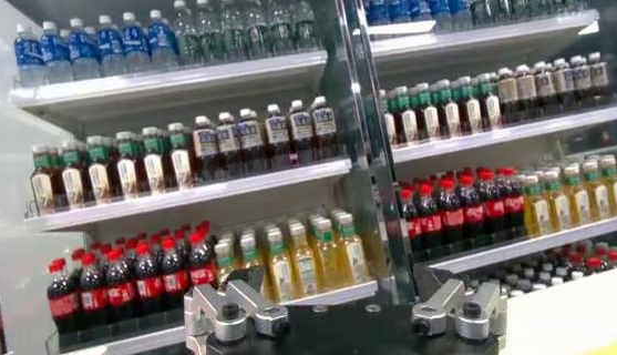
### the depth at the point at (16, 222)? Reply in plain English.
Maybe 0.965 m.

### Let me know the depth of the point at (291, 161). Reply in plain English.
1.079 m from the camera.

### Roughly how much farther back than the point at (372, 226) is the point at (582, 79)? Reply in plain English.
Roughly 0.216 m farther from the camera.

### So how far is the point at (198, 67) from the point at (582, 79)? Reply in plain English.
Best guess: 1.255 m.

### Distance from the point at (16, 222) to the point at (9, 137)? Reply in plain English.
Roughly 0.239 m in a straight line.

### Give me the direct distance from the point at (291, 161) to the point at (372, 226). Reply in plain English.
The distance is about 0.301 m.

